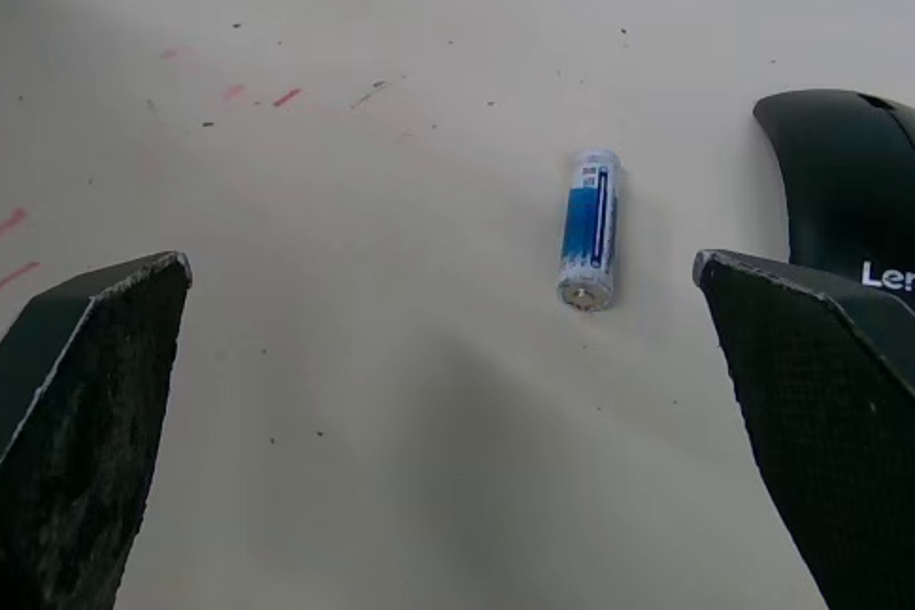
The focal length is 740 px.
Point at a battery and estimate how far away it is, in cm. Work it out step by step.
Position in the image: (589, 229)
Edge pixels: (564, 228), (615, 231)
Span in the image = √((615 - 564)² + (231 - 228)²) = 51 px
Physical span ≈ 1.3 cm
Depth = focal length · physical span / span in the image = 740 · 1.3 / 51 = 18.9 cm
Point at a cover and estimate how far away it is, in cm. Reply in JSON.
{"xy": [874, 199], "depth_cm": 17.9}
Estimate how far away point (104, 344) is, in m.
0.07
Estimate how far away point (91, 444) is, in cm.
6.9
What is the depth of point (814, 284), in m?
0.08
